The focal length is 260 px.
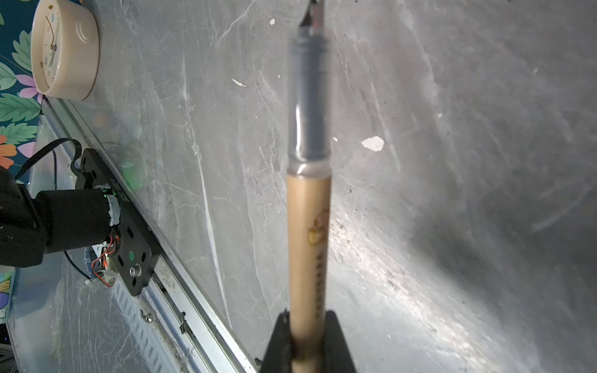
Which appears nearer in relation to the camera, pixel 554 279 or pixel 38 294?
pixel 554 279

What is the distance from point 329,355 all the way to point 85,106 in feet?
1.54

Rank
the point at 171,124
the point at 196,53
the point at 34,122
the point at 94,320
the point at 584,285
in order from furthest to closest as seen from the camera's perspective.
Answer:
the point at 34,122 → the point at 94,320 → the point at 171,124 → the point at 196,53 → the point at 584,285

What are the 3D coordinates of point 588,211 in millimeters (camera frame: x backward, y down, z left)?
(-107, 10, -125)

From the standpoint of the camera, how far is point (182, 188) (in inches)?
10.26

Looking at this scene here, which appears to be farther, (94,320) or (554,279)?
(94,320)

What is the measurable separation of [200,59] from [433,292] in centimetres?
25.5

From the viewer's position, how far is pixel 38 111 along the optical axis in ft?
1.56

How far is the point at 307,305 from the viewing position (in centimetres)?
7.7

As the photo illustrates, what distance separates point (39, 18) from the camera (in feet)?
1.18

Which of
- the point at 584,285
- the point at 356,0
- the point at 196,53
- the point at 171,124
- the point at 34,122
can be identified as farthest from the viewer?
the point at 34,122

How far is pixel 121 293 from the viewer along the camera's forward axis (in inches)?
12.77

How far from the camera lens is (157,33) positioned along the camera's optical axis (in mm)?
275

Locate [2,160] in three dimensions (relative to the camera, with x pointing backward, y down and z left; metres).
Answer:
(-0.479, -0.045, 0.537)

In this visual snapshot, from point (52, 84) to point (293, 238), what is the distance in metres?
0.44

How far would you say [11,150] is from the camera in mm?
481

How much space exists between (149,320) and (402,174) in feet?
0.98

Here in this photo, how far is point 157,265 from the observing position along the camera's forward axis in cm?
28.7

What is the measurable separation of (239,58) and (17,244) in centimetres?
24.5

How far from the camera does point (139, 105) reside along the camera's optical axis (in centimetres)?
30.0

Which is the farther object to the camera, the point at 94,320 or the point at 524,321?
the point at 94,320

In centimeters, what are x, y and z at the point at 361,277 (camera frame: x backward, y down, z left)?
(-16.3, 5.4, -4.0)

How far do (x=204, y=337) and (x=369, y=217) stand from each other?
0.20m
